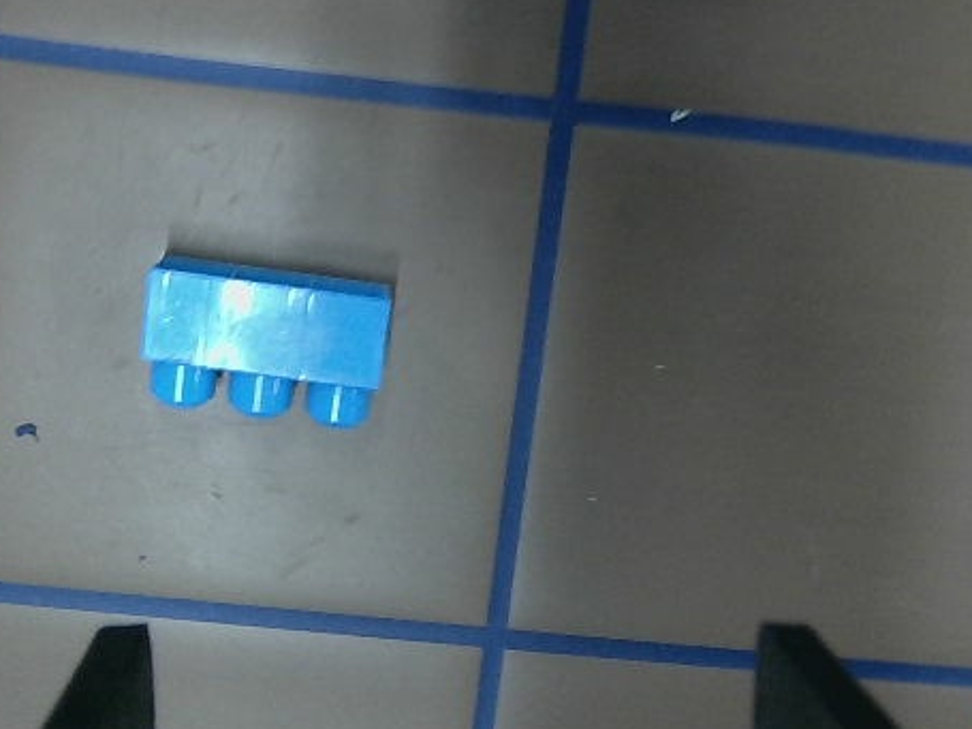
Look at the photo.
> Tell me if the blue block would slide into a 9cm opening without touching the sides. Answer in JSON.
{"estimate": true}
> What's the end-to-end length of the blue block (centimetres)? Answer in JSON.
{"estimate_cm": 9.4}
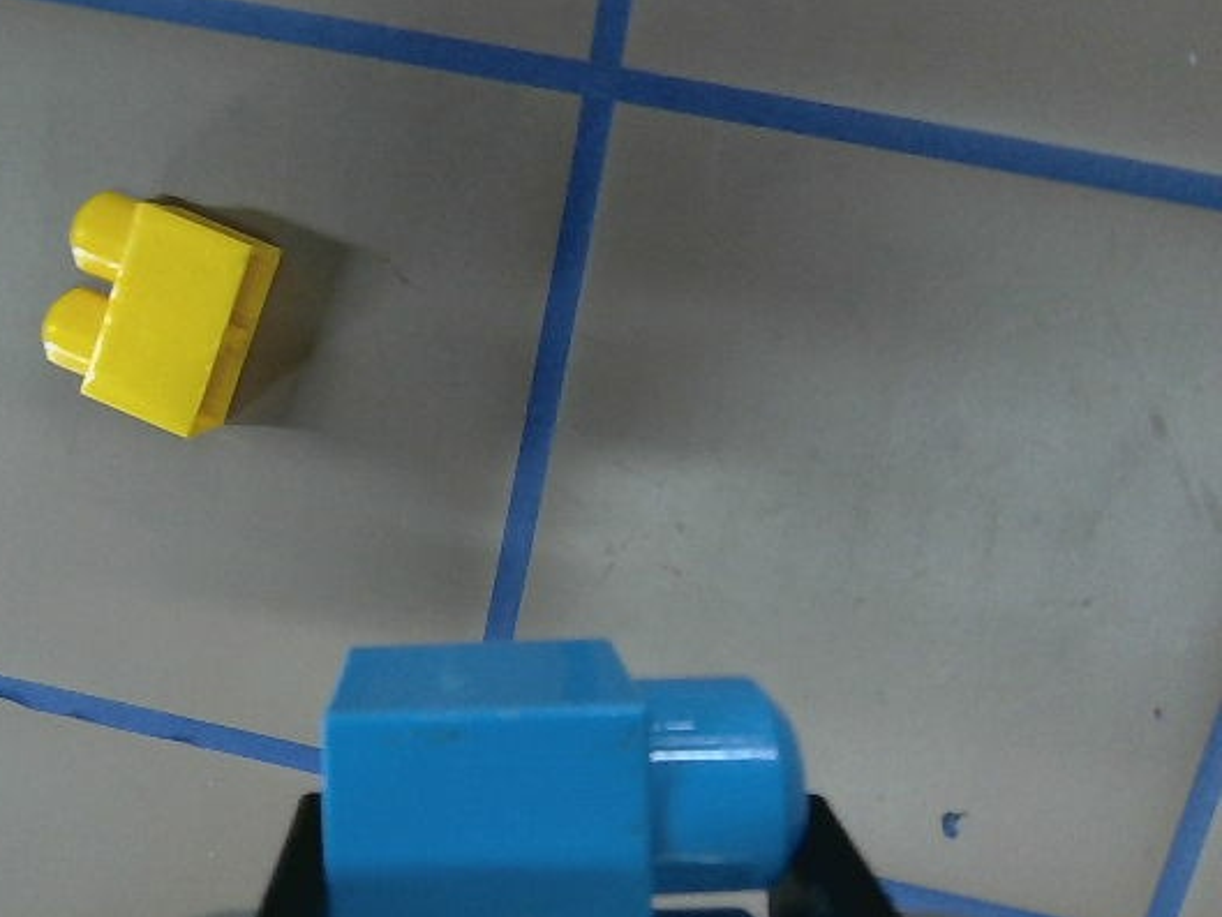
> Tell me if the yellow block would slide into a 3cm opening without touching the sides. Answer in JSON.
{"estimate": false}
